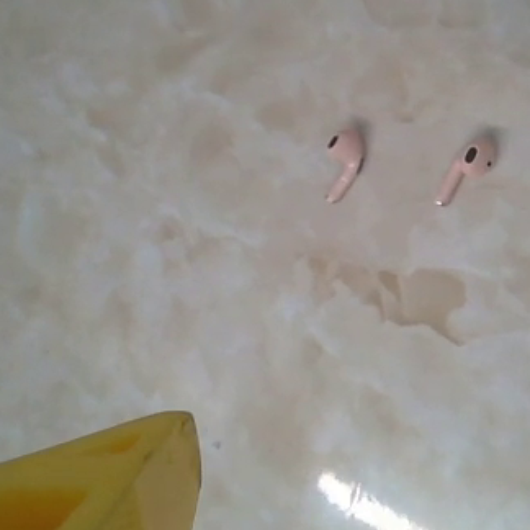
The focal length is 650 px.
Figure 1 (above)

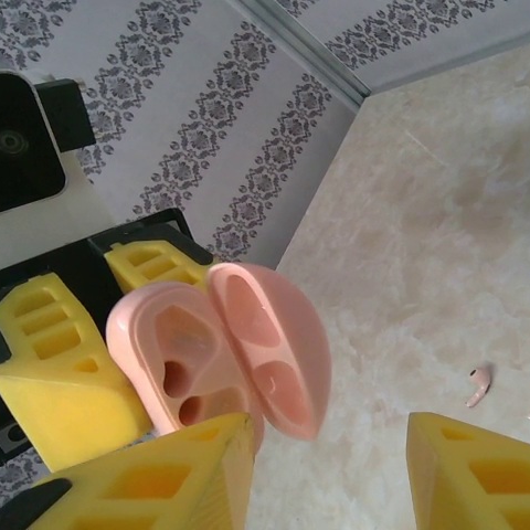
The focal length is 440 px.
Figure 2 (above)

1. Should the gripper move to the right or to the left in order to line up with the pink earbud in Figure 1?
Right
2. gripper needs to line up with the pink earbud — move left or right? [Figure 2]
Right
